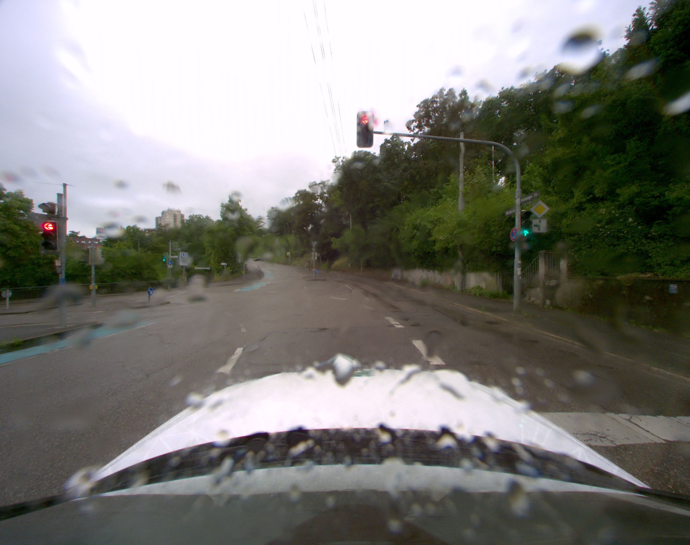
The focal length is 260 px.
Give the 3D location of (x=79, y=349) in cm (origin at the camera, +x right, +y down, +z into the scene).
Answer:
(-600, 171, 572)

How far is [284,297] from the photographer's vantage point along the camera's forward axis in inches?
563

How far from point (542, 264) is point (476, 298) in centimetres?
303

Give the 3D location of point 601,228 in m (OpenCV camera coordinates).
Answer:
(7.04, -1.17, 7.22)

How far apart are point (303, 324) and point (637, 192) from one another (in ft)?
32.0

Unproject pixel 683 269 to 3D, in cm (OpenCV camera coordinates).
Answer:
(732, -3, 567)

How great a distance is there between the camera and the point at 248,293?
1744 cm

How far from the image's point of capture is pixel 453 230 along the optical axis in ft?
49.8

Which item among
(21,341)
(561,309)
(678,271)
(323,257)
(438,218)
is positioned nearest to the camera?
(678,271)

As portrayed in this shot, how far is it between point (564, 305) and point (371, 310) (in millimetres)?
6390

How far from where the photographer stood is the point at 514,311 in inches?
324

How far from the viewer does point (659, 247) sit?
20.1ft

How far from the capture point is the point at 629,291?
656 cm

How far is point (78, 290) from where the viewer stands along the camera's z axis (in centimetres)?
2146

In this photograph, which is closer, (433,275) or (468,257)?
(468,257)

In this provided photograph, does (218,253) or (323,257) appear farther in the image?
(323,257)

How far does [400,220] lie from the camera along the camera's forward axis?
25583 millimetres

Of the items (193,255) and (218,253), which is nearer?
(218,253)

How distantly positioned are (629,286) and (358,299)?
910 cm

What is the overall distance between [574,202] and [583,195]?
348 mm

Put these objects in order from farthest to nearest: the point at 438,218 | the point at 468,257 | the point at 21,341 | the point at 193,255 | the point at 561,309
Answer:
the point at 193,255
the point at 438,218
the point at 468,257
the point at 561,309
the point at 21,341

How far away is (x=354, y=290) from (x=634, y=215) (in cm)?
1305

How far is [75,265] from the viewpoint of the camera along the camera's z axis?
2165cm
